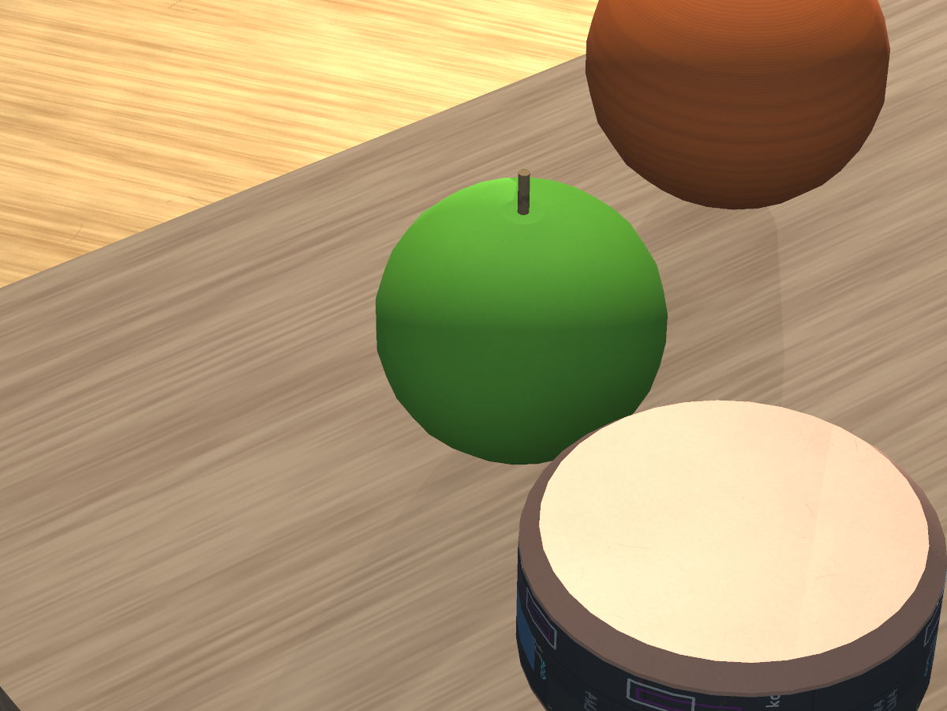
Comparing how far the can at (728, 568) and pixel (847, 111) are from the camera, the nearer is the can at (728, 568).
Looking through the camera, pixel (177, 176) is about 131.4 cm away.
The Euclidean distance from pixel (808, 317) to the can at (728, 568) measures 13.2 cm.
The depth of pixel (929, 337) is 67.8 cm.
The depth of pixel (808, 317) is 68.3 cm.
